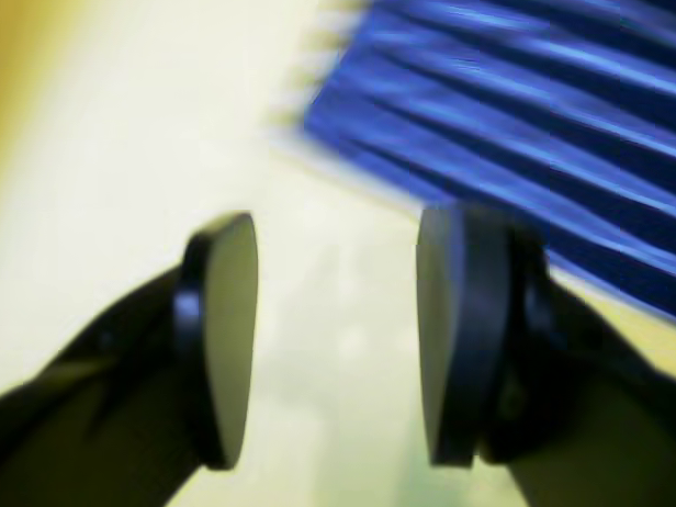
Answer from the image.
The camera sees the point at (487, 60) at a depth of 11.7 in.
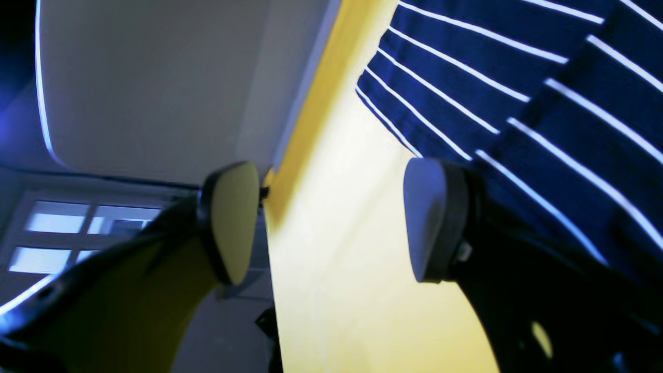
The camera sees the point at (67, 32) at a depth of 17.8 in.
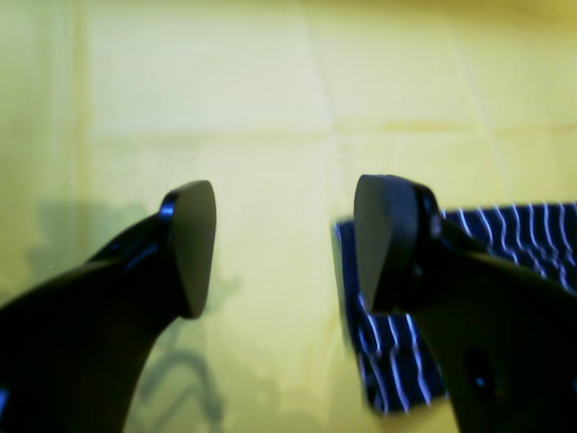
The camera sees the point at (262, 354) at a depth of 10.9 in.
